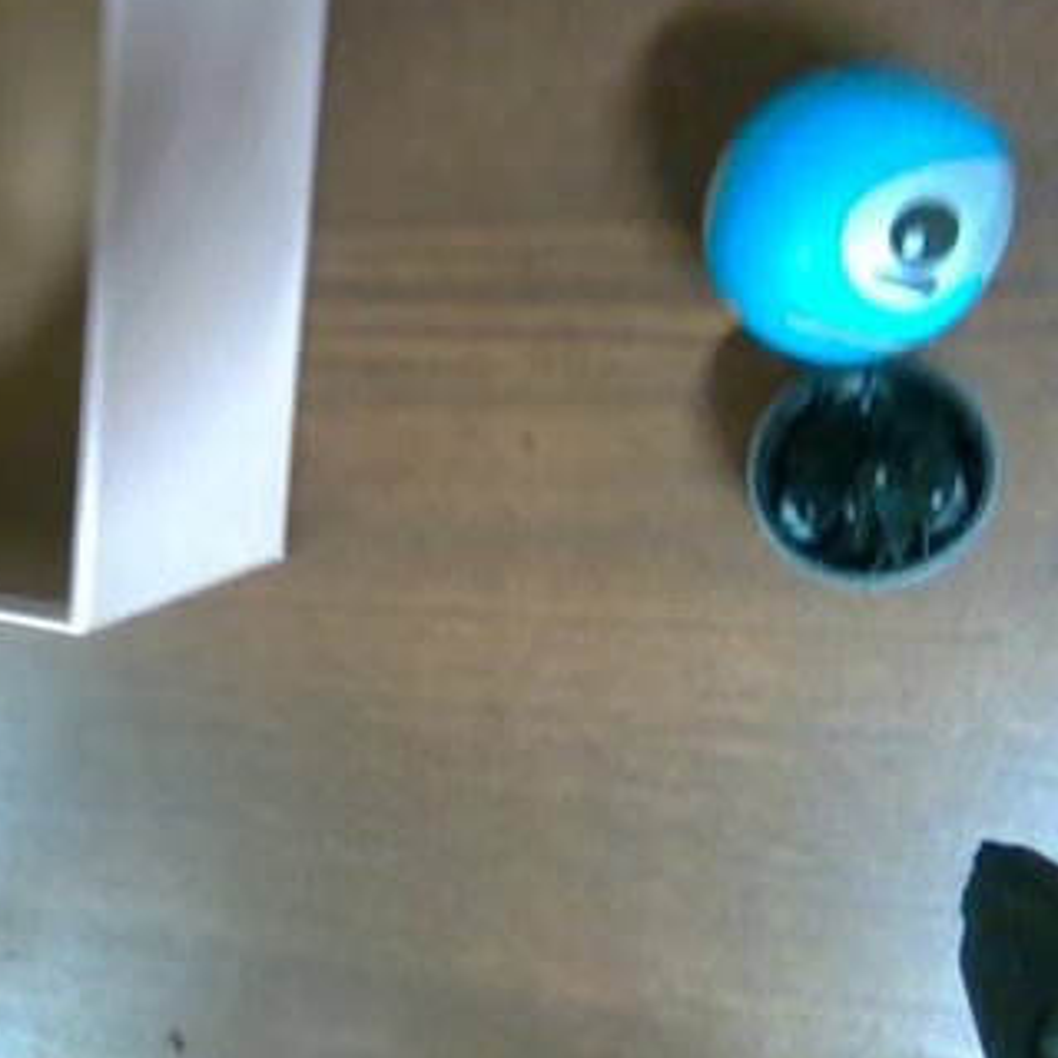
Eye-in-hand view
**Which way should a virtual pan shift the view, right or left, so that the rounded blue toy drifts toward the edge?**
Left

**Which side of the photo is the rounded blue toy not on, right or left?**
Left

